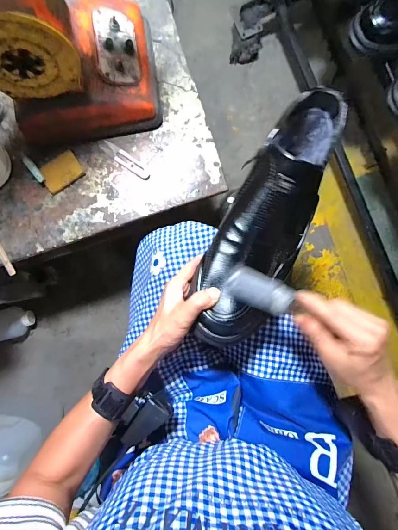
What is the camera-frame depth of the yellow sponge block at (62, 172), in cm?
51.8
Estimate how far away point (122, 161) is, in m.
0.511
